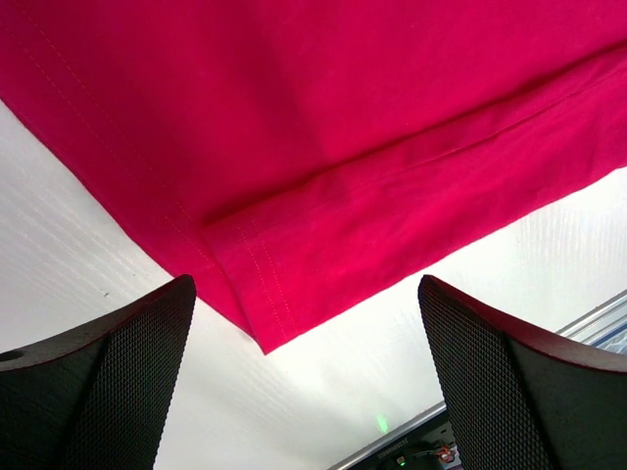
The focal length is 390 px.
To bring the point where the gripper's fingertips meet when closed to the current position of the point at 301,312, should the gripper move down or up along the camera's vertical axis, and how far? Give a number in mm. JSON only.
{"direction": "down", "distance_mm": 23}

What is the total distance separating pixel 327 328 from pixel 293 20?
0.562 feet

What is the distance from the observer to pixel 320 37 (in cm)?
14.0

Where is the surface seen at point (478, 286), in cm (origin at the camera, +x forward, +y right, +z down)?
(27.0, 11.6, 3.5)

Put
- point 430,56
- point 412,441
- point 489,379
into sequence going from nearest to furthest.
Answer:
point 489,379 < point 430,56 < point 412,441

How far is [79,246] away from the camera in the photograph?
0.158 m

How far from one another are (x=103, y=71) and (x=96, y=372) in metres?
0.096

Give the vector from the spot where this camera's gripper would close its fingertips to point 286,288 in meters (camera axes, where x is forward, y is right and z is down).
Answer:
(0.050, -0.011, 0.008)

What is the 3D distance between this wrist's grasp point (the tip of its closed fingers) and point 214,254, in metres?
0.051

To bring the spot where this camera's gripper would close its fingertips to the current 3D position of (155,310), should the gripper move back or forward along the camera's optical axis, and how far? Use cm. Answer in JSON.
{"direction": "back", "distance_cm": 3.9}

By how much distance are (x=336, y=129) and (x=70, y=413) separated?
0.435 ft

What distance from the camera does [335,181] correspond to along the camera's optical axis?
6.88 inches

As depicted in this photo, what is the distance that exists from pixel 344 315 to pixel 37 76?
0.188m

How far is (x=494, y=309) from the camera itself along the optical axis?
0.348ft

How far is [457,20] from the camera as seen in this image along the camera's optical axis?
0.501 ft

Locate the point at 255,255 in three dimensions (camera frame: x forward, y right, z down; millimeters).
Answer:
(182, -28, 8)

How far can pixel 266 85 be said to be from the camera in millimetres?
143

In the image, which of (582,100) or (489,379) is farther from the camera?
(582,100)

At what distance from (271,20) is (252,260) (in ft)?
0.333

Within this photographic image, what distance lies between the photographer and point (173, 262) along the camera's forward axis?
17.3 cm

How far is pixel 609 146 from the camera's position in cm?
21.8

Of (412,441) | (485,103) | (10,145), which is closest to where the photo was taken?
(10,145)

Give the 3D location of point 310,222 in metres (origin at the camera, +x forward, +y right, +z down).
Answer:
(0.183, -0.002, -0.007)

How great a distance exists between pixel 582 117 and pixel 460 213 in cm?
8.1

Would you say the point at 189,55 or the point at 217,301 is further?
the point at 217,301

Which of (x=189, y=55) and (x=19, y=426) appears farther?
(x=189, y=55)

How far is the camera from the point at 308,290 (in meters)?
0.205
